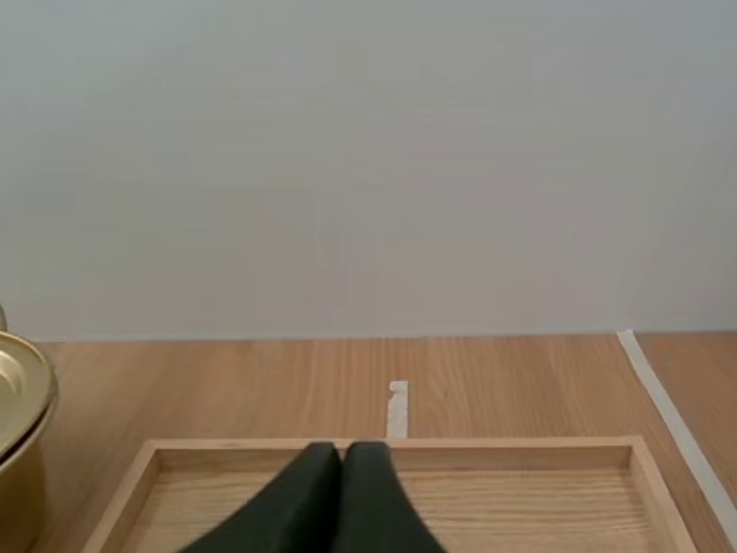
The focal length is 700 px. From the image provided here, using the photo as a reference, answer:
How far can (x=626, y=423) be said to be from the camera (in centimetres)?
39.3

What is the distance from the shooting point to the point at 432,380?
0.448m

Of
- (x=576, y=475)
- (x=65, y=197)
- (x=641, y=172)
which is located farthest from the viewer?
(x=65, y=197)

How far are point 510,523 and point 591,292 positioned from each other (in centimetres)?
21.3

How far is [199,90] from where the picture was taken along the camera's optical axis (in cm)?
43.6

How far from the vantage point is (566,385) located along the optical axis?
435 millimetres

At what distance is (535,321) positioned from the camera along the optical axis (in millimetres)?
491

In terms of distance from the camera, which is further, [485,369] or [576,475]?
[485,369]

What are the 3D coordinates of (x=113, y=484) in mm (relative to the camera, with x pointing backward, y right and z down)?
(-374, -134, 110)

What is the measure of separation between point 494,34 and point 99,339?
347 mm

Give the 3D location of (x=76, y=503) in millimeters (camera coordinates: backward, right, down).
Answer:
(-361, -148, 116)

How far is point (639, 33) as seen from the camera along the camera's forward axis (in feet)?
1.327

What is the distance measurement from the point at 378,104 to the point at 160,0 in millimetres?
140

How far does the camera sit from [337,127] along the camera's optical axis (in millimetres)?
441

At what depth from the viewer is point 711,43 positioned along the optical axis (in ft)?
1.326

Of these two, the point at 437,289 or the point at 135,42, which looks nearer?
the point at 135,42

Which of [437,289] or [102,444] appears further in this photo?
[437,289]

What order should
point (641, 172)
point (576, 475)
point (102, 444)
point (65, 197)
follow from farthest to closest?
point (65, 197), point (641, 172), point (102, 444), point (576, 475)

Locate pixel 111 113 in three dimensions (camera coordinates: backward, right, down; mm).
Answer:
(-446, -159, -102)

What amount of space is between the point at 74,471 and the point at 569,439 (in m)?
0.266

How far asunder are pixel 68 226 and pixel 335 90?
0.204 metres

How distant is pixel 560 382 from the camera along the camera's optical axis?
437mm

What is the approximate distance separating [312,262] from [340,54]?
0.140 meters
